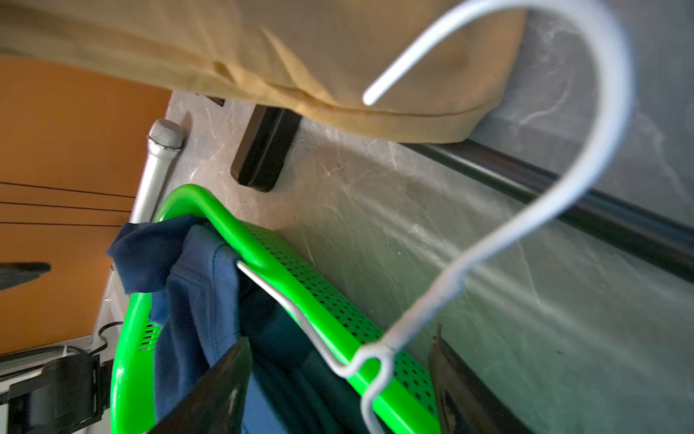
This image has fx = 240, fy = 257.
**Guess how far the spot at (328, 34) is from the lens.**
6.8 centimetres

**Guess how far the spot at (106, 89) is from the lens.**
44.5 centimetres

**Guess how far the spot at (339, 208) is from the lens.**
23.3 centimetres

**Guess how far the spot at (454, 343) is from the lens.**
17.0 centimetres

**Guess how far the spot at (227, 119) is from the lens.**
35.6 centimetres

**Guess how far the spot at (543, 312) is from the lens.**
14.5 centimetres

